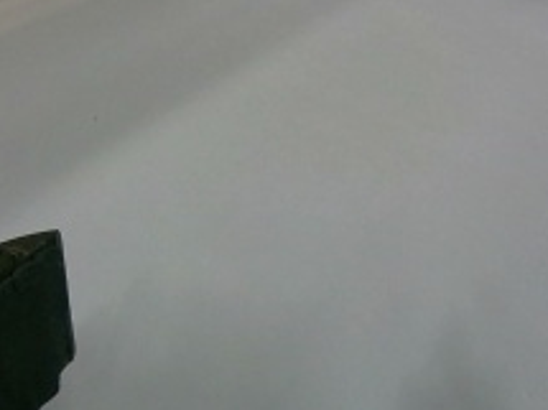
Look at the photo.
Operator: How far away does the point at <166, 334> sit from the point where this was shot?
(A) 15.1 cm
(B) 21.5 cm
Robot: A
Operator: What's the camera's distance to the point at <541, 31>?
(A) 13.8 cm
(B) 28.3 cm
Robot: B
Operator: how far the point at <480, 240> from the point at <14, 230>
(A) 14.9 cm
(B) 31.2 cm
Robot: A
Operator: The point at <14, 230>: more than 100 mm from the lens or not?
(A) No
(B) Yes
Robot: B
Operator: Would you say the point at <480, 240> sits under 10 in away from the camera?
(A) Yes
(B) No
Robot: A
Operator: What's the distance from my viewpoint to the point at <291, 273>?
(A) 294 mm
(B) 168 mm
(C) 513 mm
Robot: B
